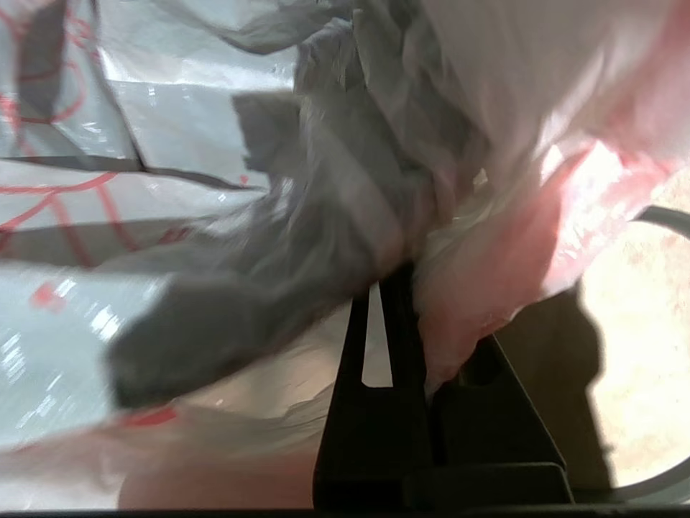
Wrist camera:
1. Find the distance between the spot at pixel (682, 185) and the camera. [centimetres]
33.7 centimetres
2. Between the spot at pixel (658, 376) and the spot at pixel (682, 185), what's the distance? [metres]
0.152 metres
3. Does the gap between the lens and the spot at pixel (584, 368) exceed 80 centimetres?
no
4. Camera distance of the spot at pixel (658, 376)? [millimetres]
358 millimetres
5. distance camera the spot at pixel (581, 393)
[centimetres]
36.4 centimetres
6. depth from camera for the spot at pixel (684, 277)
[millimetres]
346 millimetres
